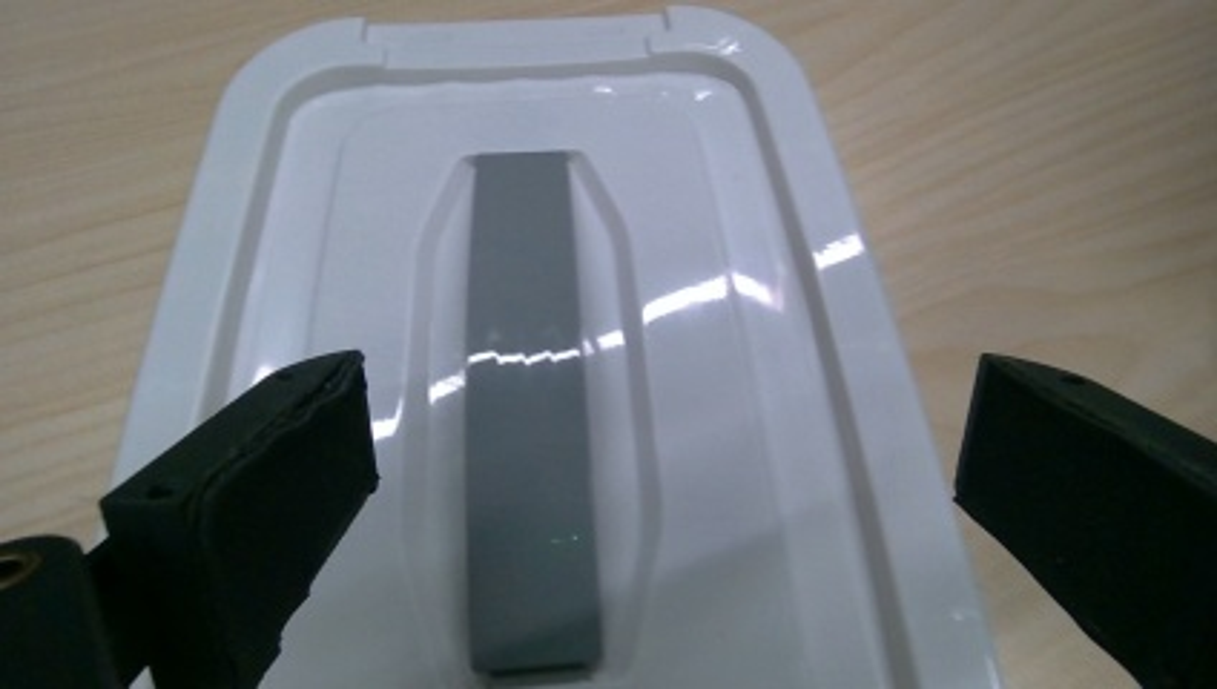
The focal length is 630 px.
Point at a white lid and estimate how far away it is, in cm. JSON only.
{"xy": [360, 259], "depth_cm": 16.0}
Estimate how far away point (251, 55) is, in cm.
19.6
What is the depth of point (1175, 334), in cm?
16.1
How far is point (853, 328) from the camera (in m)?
0.149
